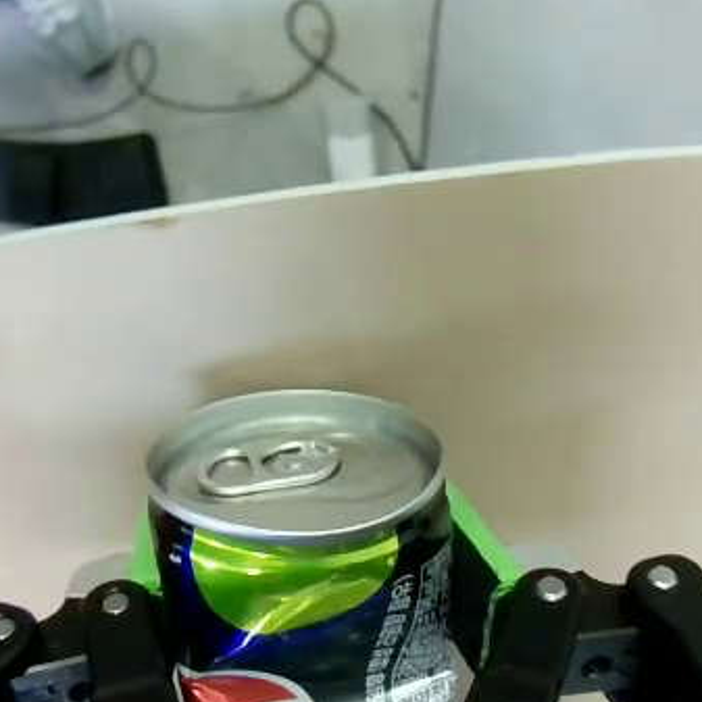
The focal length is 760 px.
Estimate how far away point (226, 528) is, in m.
0.11
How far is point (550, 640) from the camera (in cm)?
8.9
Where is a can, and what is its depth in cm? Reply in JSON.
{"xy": [303, 521], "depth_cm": 11.1}
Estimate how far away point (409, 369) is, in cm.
14.9
